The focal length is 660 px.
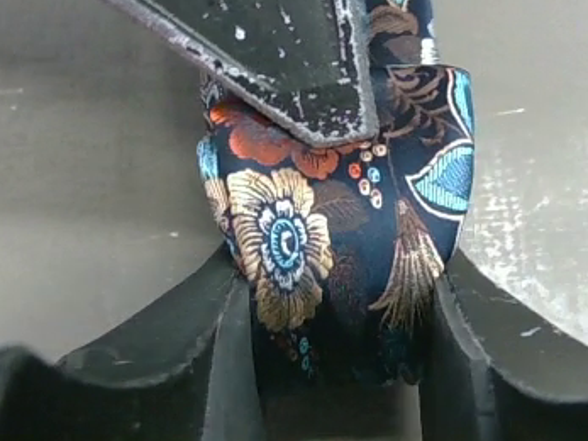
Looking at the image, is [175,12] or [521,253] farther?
[521,253]

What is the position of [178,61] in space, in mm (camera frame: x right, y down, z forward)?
(-29, -40, 167)

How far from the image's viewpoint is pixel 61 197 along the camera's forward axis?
157mm

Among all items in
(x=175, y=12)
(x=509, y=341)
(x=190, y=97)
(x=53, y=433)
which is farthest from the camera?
(x=190, y=97)

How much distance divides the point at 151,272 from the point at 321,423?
0.049 m

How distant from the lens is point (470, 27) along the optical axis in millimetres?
168

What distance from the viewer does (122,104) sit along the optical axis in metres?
0.164

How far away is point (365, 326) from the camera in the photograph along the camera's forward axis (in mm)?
116

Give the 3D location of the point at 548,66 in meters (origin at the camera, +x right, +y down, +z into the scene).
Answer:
(0.065, -0.039, 0.163)

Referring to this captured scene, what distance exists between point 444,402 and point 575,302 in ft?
0.192

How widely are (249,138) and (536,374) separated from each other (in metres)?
0.065

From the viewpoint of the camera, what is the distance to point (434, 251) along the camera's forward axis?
11.4 centimetres

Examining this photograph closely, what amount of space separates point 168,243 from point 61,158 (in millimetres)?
34

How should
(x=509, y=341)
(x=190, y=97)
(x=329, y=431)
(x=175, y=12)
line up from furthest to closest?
1. (x=190, y=97)
2. (x=329, y=431)
3. (x=175, y=12)
4. (x=509, y=341)

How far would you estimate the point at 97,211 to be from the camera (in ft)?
0.511

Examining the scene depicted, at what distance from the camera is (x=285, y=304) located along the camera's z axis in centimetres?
11.5

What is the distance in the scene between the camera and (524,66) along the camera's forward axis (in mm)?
164

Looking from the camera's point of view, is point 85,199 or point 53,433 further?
point 85,199

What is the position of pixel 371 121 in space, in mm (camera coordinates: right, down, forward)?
(13, -17, 112)

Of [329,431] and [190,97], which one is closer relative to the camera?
[329,431]

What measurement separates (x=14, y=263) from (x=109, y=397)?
0.370 feet

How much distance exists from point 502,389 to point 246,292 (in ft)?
0.173

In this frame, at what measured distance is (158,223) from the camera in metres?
0.154
